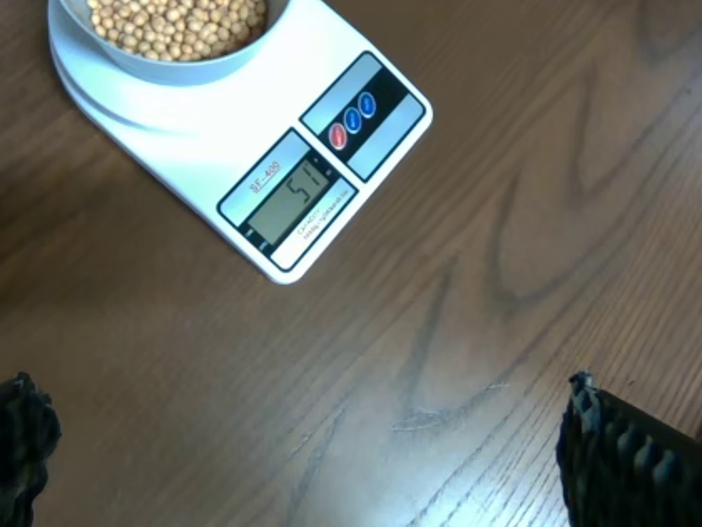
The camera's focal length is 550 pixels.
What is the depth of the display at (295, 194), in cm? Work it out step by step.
Real span ~ 5.0 cm
Opposite edges: (261, 233), (317, 171)
Span in pixels = sqrt((317 - 261)**2 + (233 - 171)**2) = 84 px
Distance = focal length * real span / span in pixels = 550 * 5.0 / 84 = 32.7 cm
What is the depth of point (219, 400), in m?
0.30
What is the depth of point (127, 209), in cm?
31.2
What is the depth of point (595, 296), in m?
0.35
